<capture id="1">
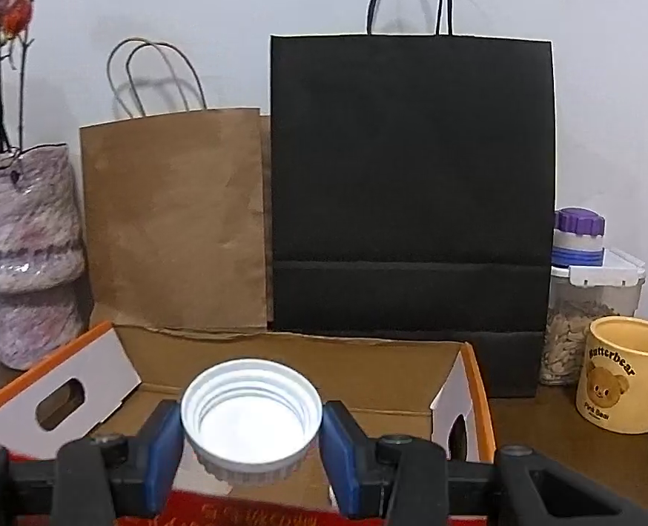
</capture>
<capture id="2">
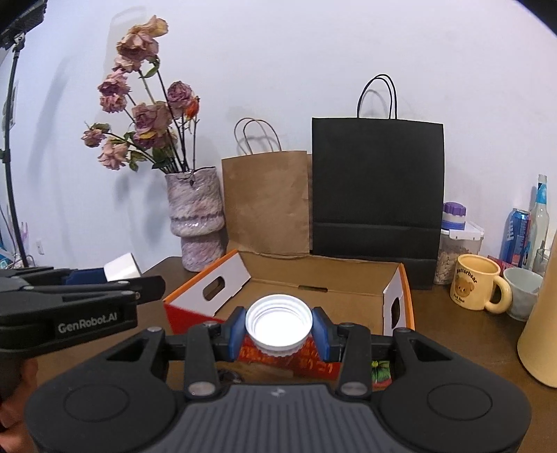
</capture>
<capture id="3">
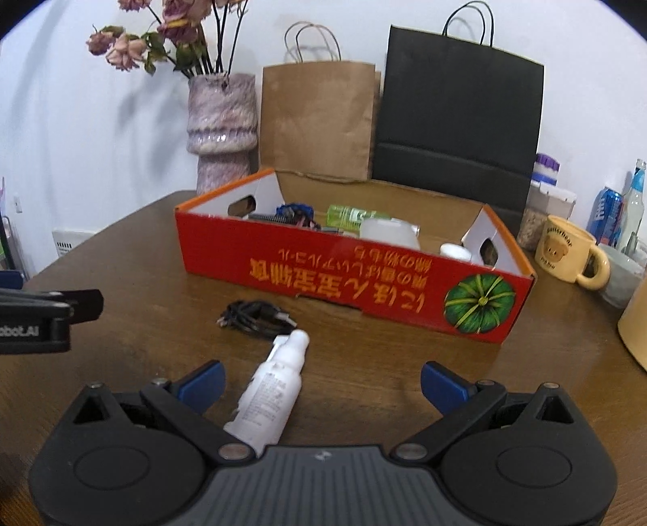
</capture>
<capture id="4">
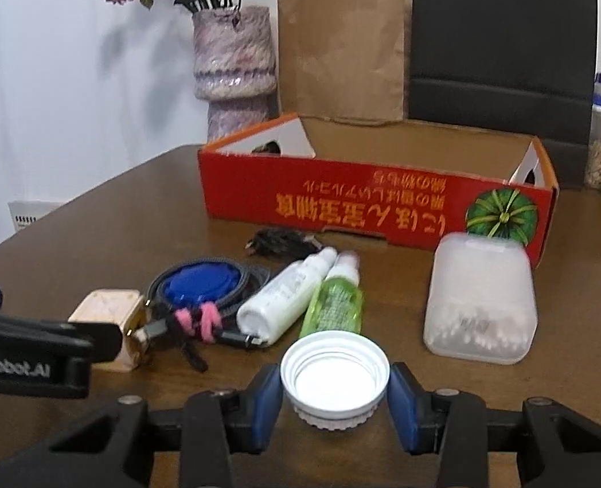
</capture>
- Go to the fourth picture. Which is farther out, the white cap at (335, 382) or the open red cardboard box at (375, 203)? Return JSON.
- {"estimate": "open red cardboard box"}
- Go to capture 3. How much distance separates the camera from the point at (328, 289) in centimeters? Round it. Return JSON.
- {"estimate_cm": 25}
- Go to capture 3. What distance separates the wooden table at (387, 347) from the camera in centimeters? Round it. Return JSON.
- {"estimate_cm": 23}
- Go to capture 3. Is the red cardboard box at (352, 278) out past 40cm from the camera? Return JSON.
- {"estimate": false}
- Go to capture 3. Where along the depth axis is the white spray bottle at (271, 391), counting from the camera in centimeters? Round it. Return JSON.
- {"estimate_cm": 15}
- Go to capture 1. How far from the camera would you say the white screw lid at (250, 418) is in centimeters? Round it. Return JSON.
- {"estimate_cm": 14}
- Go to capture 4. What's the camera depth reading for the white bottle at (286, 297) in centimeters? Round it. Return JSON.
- {"estimate_cm": 25}
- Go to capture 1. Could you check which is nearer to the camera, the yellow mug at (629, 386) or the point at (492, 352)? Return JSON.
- {"estimate": "yellow mug at (629, 386)"}
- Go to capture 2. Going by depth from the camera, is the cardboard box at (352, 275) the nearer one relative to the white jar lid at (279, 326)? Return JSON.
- {"estimate": false}
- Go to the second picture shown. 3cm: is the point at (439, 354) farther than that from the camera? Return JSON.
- {"estimate": true}
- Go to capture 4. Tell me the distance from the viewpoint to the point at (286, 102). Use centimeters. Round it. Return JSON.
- {"estimate_cm": 67}
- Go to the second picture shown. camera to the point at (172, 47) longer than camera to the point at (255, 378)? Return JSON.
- {"estimate": true}
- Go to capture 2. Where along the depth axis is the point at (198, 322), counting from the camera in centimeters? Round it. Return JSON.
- {"estimate_cm": 32}
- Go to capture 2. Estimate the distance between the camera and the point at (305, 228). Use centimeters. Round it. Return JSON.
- {"estimate_cm": 54}
